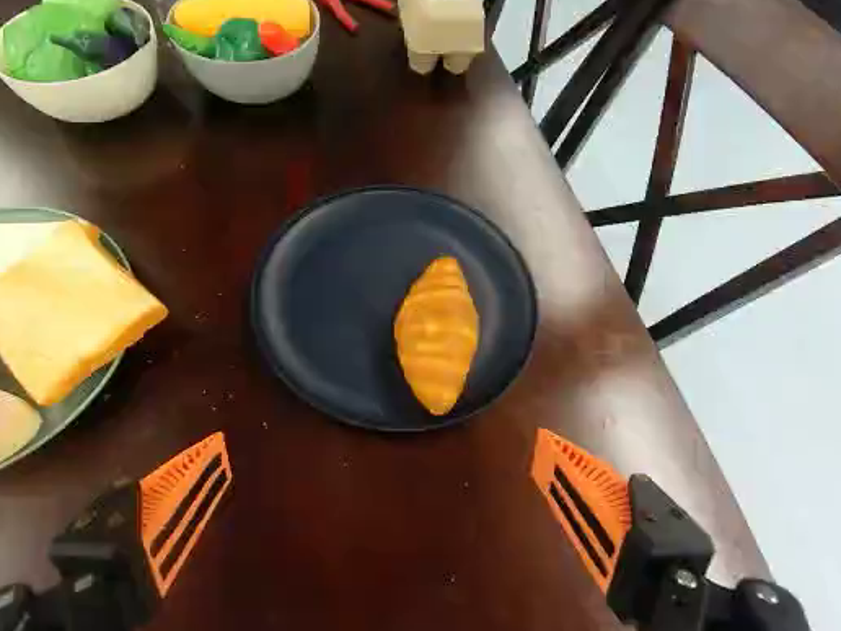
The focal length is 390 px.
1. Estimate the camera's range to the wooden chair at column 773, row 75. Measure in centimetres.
approx. 39.9cm
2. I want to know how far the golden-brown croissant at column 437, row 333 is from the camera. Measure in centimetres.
approx. 30.4cm
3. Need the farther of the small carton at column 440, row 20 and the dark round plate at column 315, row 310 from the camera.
the small carton
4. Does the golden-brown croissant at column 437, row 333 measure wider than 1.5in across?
yes
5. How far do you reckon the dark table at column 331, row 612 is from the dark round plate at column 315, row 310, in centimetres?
approx. 23.7cm
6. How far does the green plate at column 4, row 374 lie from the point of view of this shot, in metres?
approx. 0.307m
